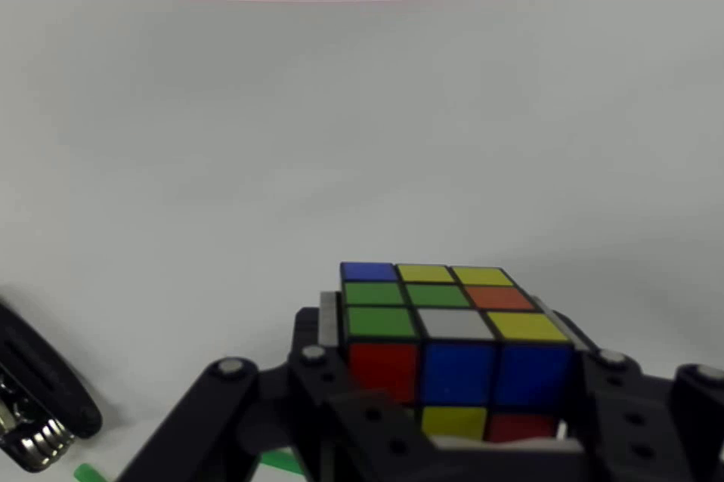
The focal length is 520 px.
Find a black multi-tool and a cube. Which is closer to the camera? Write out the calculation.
Black multi-tool: at (2, 378), depth ≈ 23.4 cm
Cube: at (456, 325), depth ≈ 13.0 cm
Compare the depths: 13.0 < 23.4
Closer: cube
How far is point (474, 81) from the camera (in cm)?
20.8
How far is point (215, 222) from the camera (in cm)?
23.1
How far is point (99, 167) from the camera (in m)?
0.220
